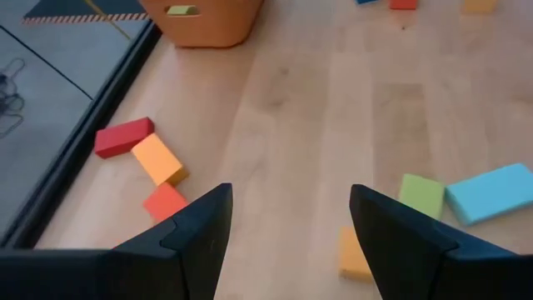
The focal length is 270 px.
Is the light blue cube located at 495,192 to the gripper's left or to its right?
Right
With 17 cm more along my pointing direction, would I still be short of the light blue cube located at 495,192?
No
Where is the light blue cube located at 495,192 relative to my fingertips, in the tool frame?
15.4 cm right, 3.8 cm down and 7.6 cm forward
